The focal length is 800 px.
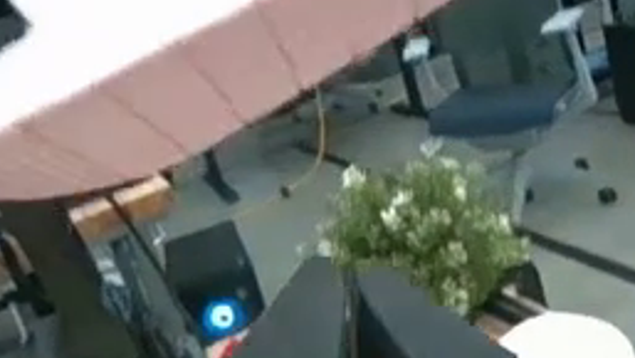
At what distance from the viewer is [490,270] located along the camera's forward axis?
2.180 feet

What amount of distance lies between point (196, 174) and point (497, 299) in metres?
4.13

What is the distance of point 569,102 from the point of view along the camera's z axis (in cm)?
300.8

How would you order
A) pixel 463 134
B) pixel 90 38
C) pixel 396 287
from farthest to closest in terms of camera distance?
pixel 463 134 → pixel 90 38 → pixel 396 287

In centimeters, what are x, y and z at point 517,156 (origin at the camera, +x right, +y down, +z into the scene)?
(79.5, -9.2, 324.8)

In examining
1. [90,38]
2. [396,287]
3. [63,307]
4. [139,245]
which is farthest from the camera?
[139,245]

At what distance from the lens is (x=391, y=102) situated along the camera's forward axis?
17.021 ft

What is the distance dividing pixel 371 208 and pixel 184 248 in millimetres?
1752

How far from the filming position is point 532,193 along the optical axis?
10.948 ft

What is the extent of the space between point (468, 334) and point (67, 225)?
61.9cm

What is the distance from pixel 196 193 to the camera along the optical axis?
4.61 meters

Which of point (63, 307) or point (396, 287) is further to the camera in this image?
point (63, 307)

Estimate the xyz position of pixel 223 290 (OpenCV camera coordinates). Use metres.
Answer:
(-0.256, 0.299, 2.185)

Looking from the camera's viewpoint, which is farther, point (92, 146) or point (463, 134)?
point (463, 134)

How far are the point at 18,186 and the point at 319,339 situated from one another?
7.11 inches

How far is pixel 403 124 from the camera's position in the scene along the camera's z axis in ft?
15.57

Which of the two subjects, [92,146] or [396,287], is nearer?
[396,287]

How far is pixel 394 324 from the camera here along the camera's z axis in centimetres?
8.5

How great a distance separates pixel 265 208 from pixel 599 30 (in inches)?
71.46

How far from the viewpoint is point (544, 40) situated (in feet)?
10.08

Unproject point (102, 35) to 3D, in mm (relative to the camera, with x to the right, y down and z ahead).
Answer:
(-57, -38, 209)

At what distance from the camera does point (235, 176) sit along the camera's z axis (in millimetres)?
4735

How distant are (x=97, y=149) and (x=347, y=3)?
8.4 centimetres
